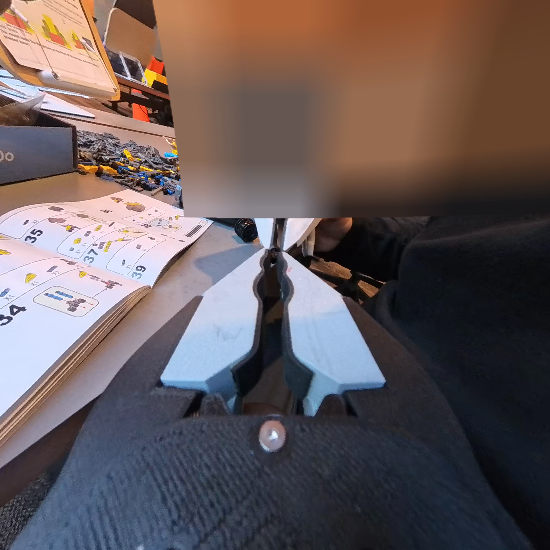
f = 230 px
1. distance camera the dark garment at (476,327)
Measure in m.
The z-distance from the camera to the dark garment at (476,327) is 0.172 meters.
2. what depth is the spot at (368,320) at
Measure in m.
From where the picture was taken, the spot at (368,320) is about 0.084 meters away.
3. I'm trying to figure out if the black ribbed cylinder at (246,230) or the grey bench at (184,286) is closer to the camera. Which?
From the camera's viewpoint, the closer of the black ribbed cylinder at (246,230) and the grey bench at (184,286) is the grey bench.
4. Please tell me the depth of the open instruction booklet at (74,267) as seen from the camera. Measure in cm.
Looking through the camera, the open instruction booklet at (74,267) is about 16.0 centimeters away.
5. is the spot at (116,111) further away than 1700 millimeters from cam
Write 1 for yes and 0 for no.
1
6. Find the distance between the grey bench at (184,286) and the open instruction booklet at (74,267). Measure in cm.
The open instruction booklet at (74,267) lies at a distance from the grey bench at (184,286) of about 7.8 centimeters.
